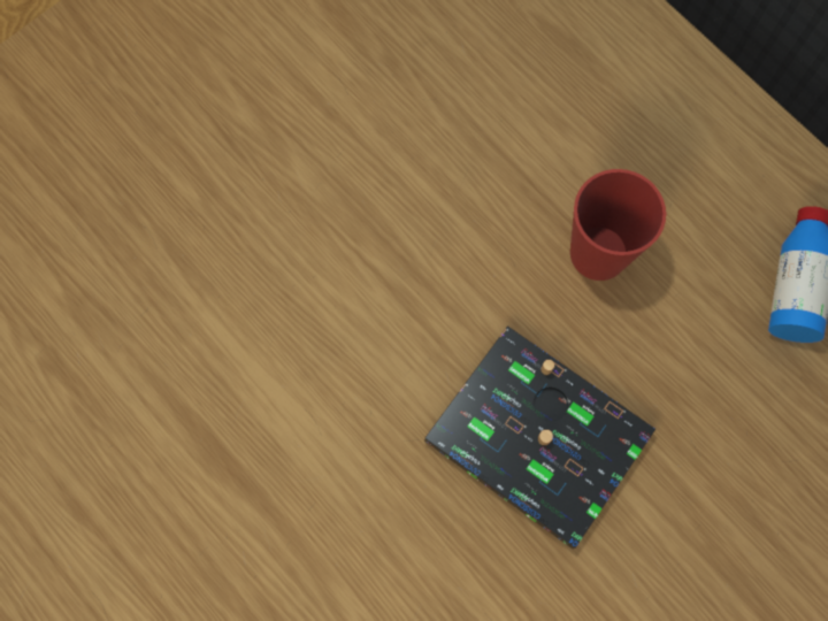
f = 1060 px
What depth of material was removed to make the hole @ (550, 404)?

6 mm

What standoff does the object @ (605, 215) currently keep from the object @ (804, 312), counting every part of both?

132 mm

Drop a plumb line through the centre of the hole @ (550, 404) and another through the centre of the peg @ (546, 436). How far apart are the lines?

32 mm

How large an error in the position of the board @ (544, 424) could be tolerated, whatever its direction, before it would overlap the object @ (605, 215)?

86 mm

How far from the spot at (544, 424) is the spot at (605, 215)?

208 mm

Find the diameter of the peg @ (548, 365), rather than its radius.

10 mm

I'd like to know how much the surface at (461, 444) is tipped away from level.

0 degrees

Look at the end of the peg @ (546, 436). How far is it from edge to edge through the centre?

11 mm

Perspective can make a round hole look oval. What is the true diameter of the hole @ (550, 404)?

32 mm

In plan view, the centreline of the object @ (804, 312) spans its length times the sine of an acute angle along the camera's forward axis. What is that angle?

76 degrees

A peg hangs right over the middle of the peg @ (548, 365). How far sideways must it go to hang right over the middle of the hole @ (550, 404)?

32 mm

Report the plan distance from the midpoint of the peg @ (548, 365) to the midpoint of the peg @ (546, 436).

64 mm

